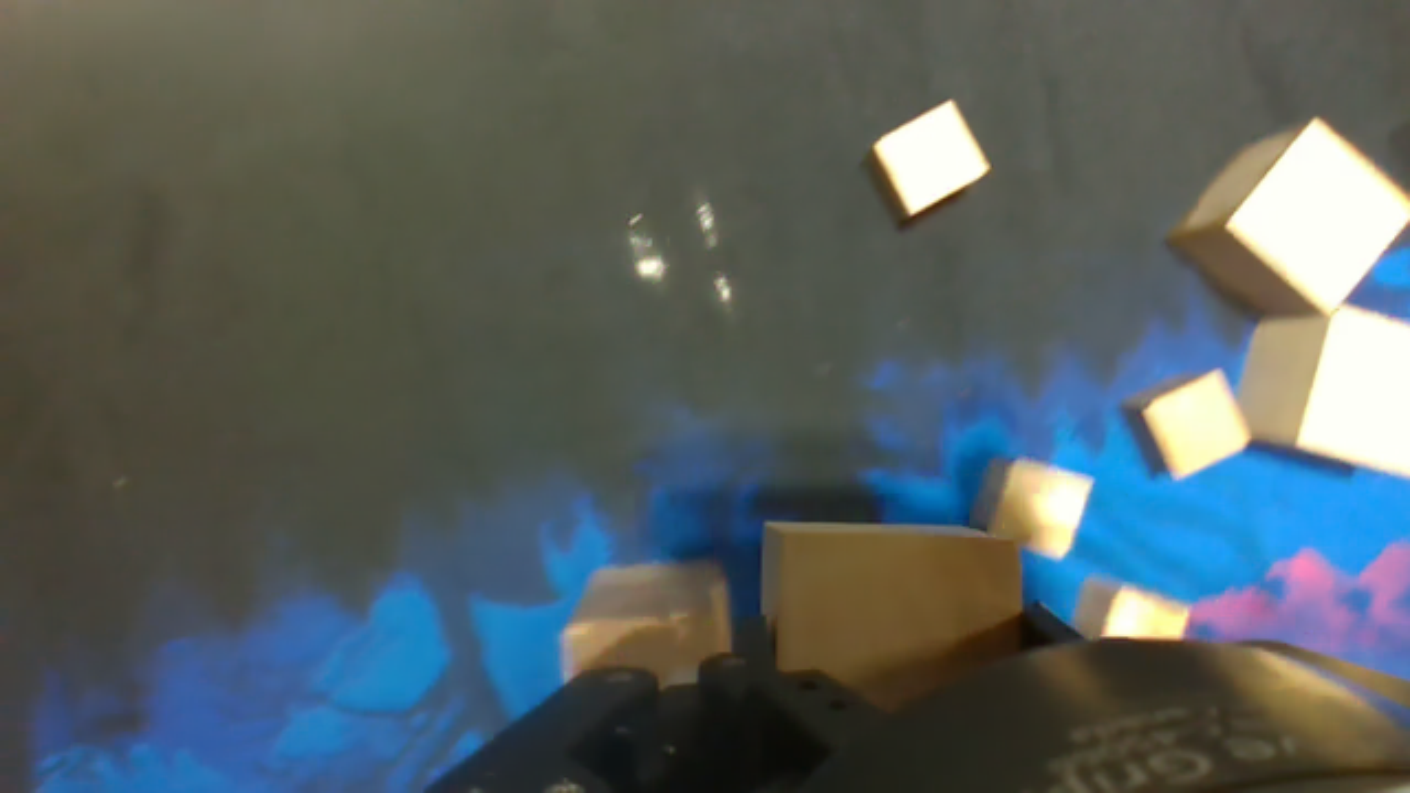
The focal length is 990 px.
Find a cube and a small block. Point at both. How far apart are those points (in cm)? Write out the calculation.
Cube: pixel (928, 153), depth ≈ 36.6 cm
Small block: pixel (1029, 505), depth ≈ 37.1 cm
Offset in the image plane ≈ 13.5 cm
Depth offset = 37.1 - 36.6 = 0.5 cm
Total distance = √(offset in the image plane² + depth offset²) = √(13.5² + 0.5²) = 13.5 cm
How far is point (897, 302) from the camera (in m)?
0.40
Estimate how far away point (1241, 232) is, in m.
0.35
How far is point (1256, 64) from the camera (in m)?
0.40
